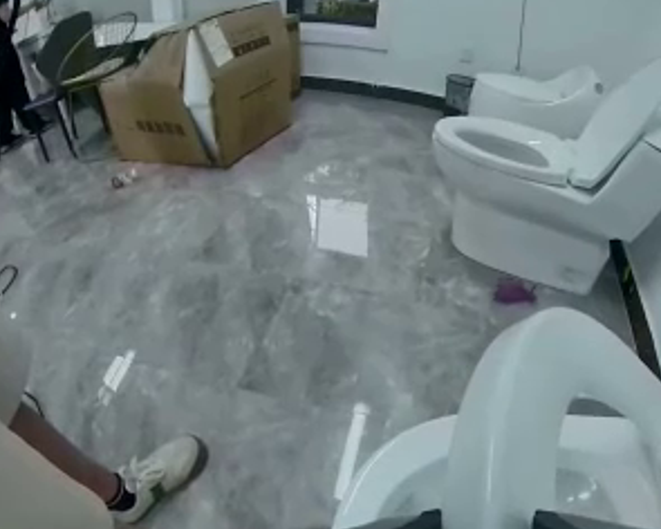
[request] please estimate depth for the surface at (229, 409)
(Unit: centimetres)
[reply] 91.7 cm
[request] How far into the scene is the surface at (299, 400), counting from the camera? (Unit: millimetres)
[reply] 902 mm
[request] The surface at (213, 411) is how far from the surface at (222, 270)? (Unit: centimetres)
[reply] 52.9 cm
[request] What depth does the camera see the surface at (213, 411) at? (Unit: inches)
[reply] 36.2 in
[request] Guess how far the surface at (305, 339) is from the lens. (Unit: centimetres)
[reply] 104.2 cm
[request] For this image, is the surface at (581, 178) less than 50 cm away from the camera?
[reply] No
